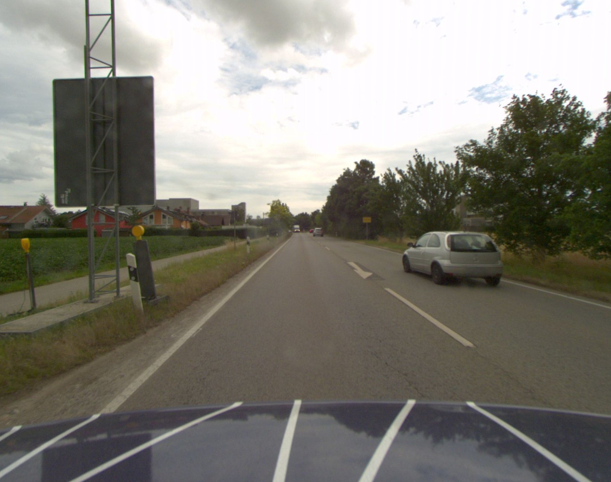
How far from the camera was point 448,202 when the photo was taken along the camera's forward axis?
22114 mm

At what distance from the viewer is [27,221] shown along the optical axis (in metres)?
61.5

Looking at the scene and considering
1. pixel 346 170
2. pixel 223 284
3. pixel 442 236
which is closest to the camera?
pixel 223 284

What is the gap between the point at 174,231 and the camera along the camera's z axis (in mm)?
59846

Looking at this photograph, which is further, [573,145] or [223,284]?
[573,145]

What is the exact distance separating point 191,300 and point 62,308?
9.32 ft

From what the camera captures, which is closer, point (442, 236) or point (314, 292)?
point (314, 292)

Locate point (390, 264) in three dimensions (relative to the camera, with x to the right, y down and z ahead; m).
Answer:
(3.74, 1.02, 14.83)

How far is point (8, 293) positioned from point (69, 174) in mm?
6087

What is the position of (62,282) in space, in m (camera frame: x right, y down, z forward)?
(-8.69, 1.48, 11.86)

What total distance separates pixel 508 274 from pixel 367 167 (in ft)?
139

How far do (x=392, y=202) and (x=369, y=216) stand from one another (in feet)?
28.7

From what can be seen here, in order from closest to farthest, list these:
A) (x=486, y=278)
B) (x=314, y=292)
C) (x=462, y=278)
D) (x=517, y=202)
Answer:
(x=486, y=278)
(x=462, y=278)
(x=314, y=292)
(x=517, y=202)

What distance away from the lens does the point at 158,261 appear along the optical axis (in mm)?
20227

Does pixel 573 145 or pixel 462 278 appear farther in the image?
pixel 573 145

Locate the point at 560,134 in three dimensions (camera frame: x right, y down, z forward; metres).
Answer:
(9.02, -3.78, 11.98)

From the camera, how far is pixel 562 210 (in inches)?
454

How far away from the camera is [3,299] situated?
935 centimetres

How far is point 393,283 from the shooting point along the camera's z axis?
9636 millimetres

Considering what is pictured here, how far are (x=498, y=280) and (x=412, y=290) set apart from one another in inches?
90.3

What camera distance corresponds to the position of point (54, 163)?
628cm

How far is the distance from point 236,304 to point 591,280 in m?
10.1

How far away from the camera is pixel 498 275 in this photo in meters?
6.86
